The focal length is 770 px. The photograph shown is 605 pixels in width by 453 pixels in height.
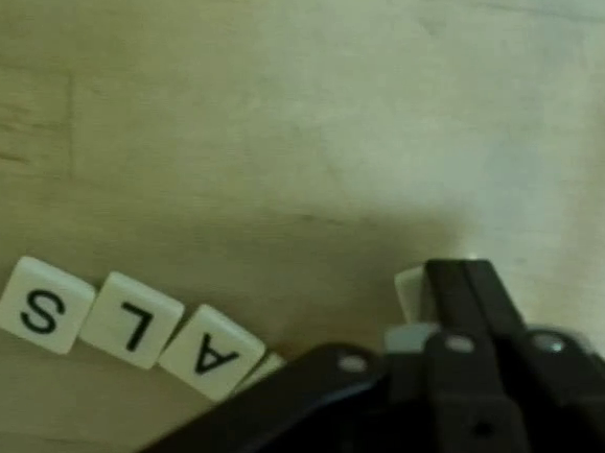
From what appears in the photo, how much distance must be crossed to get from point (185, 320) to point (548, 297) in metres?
0.084

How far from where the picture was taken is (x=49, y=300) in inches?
6.85

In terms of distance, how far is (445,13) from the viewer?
15.1cm

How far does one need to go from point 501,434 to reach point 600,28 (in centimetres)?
9.3

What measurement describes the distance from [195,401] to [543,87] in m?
0.109

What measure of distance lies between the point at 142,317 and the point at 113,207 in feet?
0.087

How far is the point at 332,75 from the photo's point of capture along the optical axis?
0.156 meters

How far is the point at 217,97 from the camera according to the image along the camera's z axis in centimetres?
15.9

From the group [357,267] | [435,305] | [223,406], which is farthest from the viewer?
[357,267]

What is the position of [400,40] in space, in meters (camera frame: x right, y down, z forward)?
(0.020, -0.037, 0.153)

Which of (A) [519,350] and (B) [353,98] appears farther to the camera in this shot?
(B) [353,98]

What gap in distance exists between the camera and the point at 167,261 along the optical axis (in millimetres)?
174

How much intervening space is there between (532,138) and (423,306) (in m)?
0.042

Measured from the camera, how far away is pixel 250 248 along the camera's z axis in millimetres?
172

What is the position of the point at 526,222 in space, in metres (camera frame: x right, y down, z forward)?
(0.049, -0.001, 0.168)

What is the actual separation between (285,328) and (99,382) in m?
0.048

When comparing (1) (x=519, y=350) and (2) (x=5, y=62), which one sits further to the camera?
(2) (x=5, y=62)

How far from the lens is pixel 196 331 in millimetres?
177

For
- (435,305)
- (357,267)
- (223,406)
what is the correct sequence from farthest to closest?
(357,267)
(435,305)
(223,406)

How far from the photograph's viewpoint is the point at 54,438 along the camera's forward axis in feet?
0.636

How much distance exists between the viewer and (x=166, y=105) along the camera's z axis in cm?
16.0

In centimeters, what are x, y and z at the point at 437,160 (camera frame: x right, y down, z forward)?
(2.9, -1.4, 16.3)

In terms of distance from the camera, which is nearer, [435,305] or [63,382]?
[435,305]
